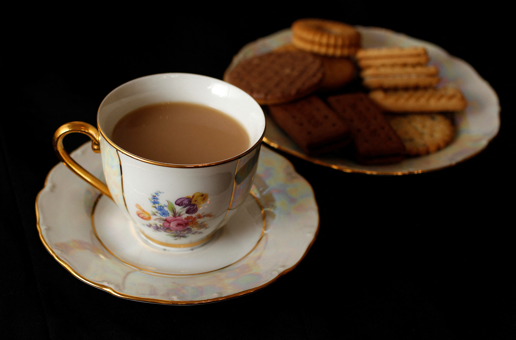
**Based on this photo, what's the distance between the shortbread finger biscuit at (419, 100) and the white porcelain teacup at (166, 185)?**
Roughly 21.4 centimeters

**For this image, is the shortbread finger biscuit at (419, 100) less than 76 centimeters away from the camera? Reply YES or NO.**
YES

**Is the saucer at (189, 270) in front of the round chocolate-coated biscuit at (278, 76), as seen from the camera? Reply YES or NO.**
YES

